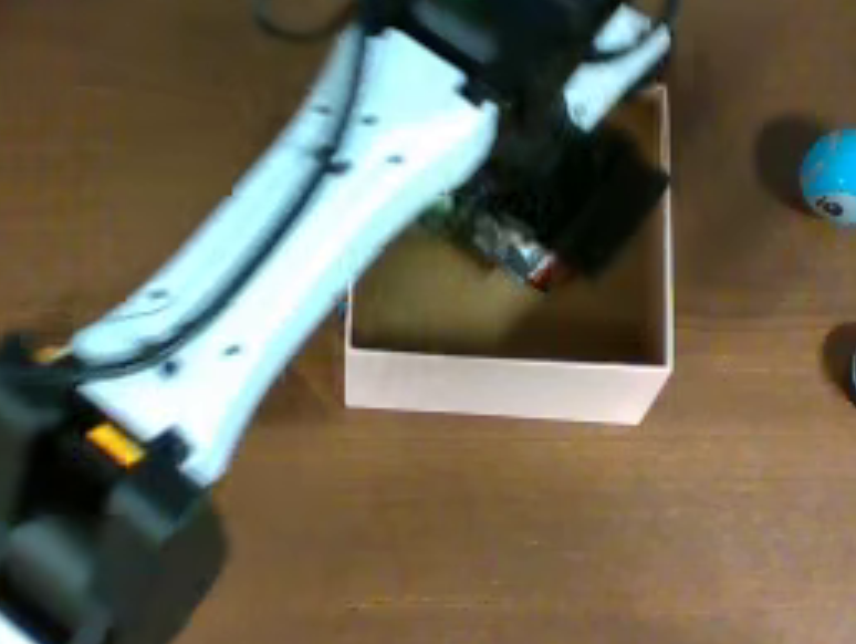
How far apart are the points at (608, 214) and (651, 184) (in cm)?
2.7
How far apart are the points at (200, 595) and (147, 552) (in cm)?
7.6
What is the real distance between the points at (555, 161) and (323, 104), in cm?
18.8
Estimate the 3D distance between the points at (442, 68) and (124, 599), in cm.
22.3
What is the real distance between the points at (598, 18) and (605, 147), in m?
0.10
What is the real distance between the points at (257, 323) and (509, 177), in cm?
21.8
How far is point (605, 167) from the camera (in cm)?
73.3
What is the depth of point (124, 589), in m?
0.53
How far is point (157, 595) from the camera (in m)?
0.52
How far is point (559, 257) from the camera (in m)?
0.74
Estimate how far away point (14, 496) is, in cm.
53.8
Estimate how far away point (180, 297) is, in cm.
53.0
